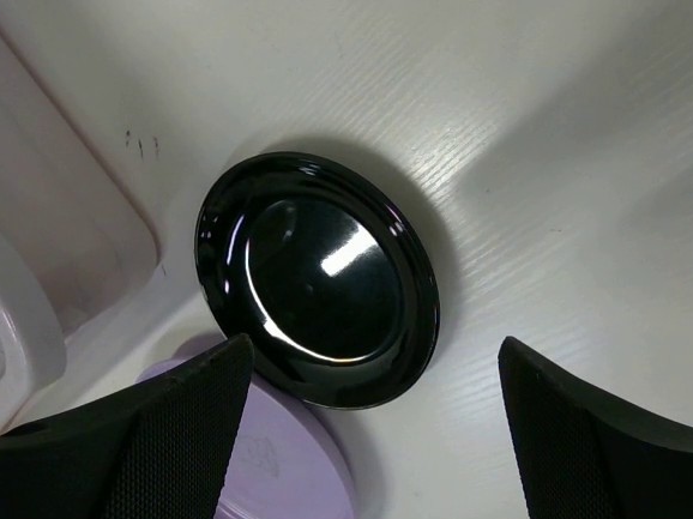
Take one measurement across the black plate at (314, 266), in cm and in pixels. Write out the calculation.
Real size: about 14.5 cm
Edge pixels: (227, 171), (409, 388)
Apparent size = sqrt((409 - 227)^2 + (388 - 171)^2) = 283 px
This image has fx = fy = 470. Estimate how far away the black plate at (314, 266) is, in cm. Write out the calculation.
Depth = focal length * real size / apparent size = 470 * 14.5 / 283 = 24.1 cm
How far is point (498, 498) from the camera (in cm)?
28.2
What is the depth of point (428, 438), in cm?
28.4
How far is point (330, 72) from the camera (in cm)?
21.4
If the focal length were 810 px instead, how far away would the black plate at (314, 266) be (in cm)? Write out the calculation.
Depth = focal length * real size / apparent size = 810 * 14.5 / 283 = 41.5 cm
